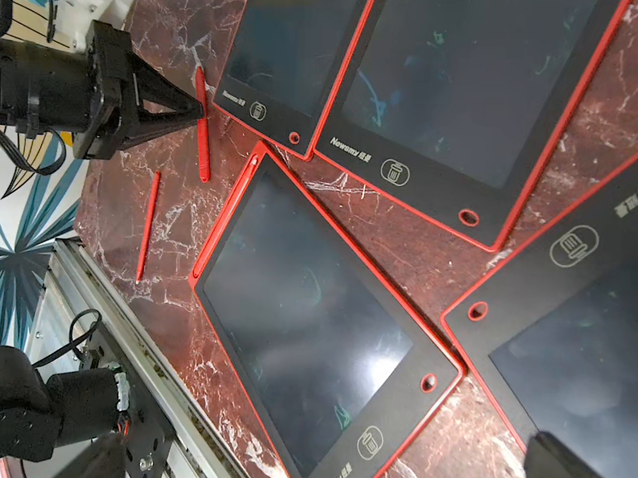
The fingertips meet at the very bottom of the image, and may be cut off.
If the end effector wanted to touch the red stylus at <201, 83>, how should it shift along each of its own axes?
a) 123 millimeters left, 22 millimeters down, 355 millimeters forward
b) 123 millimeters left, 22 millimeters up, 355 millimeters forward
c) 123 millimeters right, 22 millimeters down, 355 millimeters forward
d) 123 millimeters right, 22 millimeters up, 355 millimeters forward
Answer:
b
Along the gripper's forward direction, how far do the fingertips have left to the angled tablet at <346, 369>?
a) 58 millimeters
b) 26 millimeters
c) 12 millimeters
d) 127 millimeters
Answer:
d
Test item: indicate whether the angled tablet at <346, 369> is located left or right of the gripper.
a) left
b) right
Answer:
b
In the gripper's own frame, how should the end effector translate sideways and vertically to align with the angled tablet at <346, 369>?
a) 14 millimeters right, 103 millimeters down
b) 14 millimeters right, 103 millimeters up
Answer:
a
